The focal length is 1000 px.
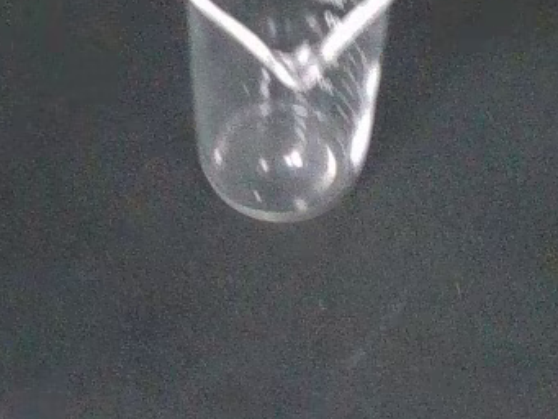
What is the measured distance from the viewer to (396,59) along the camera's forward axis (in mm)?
333

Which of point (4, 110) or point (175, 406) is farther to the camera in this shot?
point (4, 110)

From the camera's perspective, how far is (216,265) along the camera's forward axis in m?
0.28

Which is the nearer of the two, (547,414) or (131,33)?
(547,414)

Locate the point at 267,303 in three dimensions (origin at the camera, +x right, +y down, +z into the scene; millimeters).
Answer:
(-3, 26, 276)

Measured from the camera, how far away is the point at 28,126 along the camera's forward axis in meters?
0.31

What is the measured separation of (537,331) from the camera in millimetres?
273

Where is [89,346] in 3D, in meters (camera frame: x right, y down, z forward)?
(-0.051, 0.037, 0.267)

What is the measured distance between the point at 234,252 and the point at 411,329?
0.178ft

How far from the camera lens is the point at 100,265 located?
282 millimetres

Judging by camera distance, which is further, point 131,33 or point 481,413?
point 131,33

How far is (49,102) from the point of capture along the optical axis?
12.55 inches

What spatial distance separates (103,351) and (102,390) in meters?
0.01

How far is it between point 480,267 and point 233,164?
0.08 m

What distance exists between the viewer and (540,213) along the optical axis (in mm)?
296

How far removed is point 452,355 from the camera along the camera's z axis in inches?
10.55

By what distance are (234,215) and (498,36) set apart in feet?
0.38

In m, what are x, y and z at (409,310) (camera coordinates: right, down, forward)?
(0.036, 0.028, 0.276)

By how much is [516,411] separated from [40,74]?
182mm

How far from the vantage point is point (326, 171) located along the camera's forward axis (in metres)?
0.29

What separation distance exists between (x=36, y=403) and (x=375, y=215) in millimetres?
110
